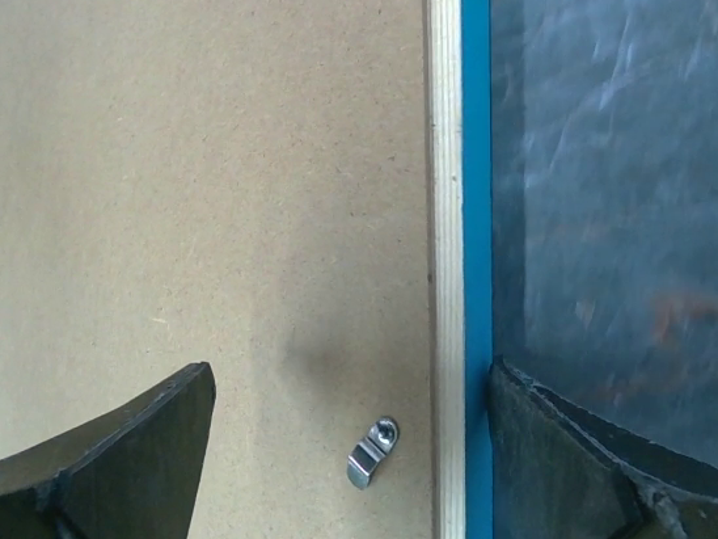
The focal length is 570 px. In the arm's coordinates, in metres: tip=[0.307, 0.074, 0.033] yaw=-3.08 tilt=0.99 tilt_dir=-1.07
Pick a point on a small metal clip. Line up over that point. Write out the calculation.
Small metal clip: pixel (370, 453)
Where the gripper would land: (386, 365)
Gap right in the picture ≈ -0.006 m
Gap up in the picture ≈ -0.027 m
Picture right, in the arm's axes = (cos(yaw), sin(yaw)) = (cos(-3.08), sin(-3.08)) = (-0.998, -0.062)
Picture up, in the arm's axes = (-sin(yaw), cos(yaw)) = (0.062, -0.998)
Move = gap right · picture right + gap up · picture up = -0.006 · (-0.998, -0.062) + (-0.027) · (0.062, -0.998) = (0.004, 0.027) m
Target = tip + move = (0.307, 0.074) + (0.004, 0.027) = (0.311, 0.101) m
Distance to move = √(0.004² + 0.027²) = 0.027 m
Lined up already (within 0.02 m)? 0.027 ≥ 0.02, so no
